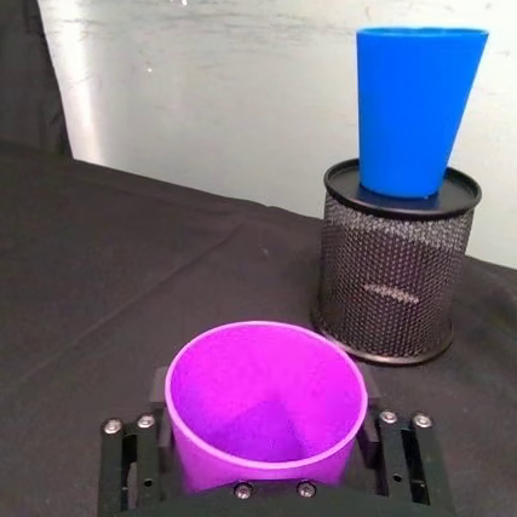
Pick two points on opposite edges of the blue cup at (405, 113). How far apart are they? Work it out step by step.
Physical size ≈ 5.1 cm
Edges: (357, 113), (463, 113)
Apparent size = 463 − 357 = 106 px
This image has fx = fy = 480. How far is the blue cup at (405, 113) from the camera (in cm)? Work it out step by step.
Depth = focal length × physical size ÷ apparent size = 480 × 5.1 ÷ 106 = 23.1 cm
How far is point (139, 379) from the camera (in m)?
0.27
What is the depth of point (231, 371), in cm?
16.1
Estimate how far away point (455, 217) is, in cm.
23.6
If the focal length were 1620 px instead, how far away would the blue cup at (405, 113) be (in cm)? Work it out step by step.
Depth = focal length × physical size ÷ apparent size = 1620 × 5.1 ÷ 106 = 77.9 cm
